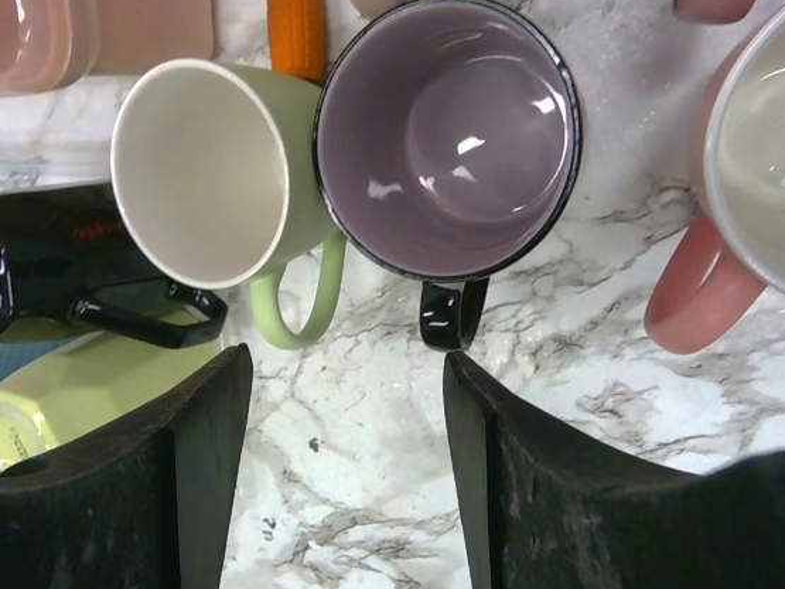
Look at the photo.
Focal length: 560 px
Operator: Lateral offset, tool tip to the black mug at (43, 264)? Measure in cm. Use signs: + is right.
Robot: -13.9
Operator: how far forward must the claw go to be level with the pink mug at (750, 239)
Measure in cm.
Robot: 1.7
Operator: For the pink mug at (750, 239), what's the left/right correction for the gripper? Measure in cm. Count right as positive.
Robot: +10.3
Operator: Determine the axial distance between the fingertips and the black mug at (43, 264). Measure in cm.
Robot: 8.8
